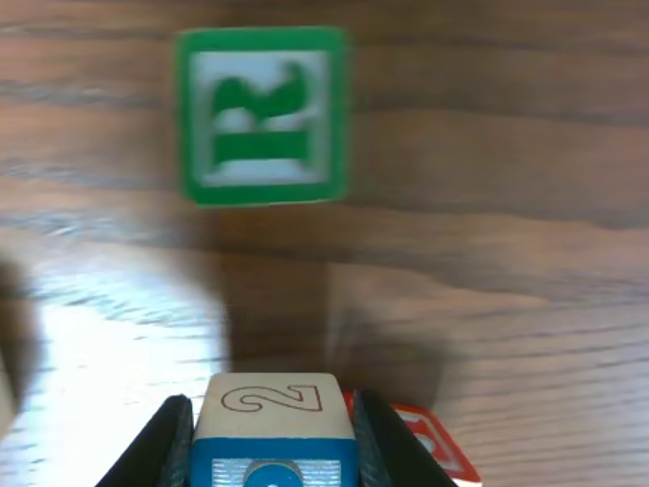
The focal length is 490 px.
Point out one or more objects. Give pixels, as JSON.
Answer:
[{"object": "red-edged block", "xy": [436, 444]}]

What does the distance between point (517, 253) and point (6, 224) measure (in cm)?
12.9

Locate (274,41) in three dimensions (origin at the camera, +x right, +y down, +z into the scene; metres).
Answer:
(-0.009, -0.034, 0.083)

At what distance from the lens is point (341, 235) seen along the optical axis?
0.409ft

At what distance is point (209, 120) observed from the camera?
0.084 meters

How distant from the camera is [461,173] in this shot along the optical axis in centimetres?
12.7

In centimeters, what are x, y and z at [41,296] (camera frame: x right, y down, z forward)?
(-7.0, 1.3, 11.3)

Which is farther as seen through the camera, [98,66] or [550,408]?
[550,408]

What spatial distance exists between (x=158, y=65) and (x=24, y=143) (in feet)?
0.118

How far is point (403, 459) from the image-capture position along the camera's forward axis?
0.226ft

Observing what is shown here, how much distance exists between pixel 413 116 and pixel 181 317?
76 millimetres

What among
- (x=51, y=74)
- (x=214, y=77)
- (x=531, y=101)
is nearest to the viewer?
(x=214, y=77)

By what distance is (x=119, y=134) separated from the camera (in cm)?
10.9

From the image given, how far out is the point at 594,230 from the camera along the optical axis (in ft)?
0.453

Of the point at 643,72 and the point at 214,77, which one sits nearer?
the point at 214,77

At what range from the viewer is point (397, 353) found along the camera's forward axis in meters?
0.135

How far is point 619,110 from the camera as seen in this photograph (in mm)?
132
